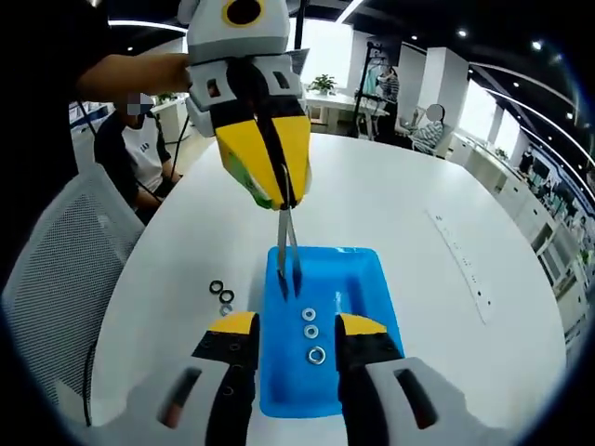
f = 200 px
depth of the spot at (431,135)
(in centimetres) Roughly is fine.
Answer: 155 centimetres.
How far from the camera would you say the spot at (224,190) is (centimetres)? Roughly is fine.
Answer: 37 centimetres.
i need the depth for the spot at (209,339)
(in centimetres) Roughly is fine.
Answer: 7 centimetres.
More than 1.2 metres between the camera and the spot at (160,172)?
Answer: No.
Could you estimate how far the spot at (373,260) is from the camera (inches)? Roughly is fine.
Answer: 8 inches.
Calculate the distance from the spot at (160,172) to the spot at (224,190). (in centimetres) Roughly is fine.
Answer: 57 centimetres.
